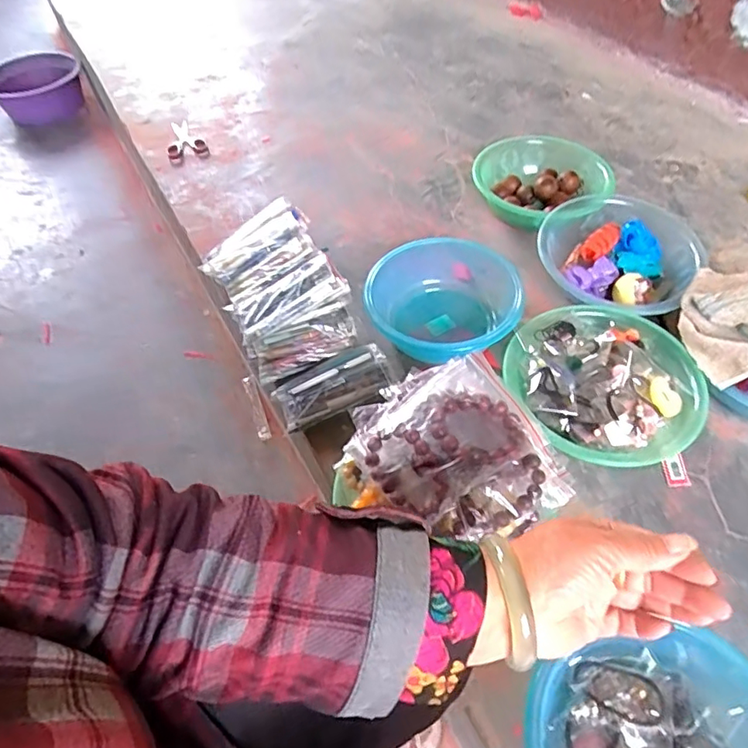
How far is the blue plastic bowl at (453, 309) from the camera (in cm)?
78.8
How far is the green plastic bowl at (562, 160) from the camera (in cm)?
94.2
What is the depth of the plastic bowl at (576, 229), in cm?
82.0
